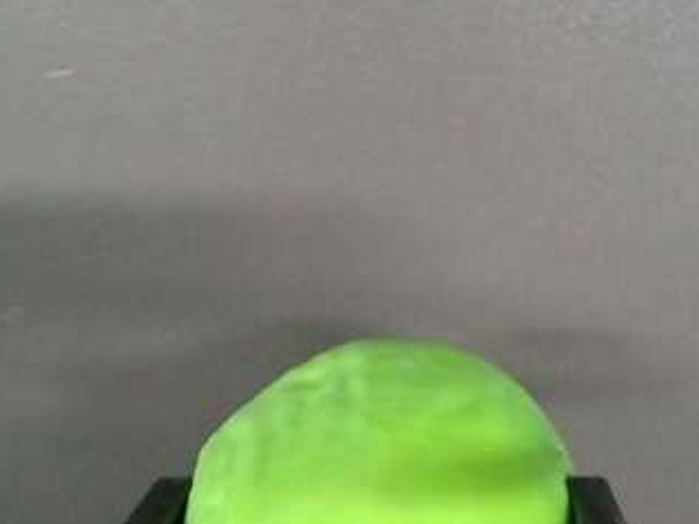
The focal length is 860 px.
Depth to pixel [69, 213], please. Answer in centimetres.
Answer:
About 22.0 cm
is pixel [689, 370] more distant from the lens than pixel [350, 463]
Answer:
Yep
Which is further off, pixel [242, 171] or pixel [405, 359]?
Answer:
Pixel [242, 171]
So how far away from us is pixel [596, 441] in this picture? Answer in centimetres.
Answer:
About 22.8 cm
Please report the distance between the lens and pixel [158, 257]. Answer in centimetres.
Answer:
About 22.1 cm
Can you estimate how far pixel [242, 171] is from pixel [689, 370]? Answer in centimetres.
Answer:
About 12.8 cm
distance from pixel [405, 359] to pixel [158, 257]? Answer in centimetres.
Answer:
About 9.1 cm
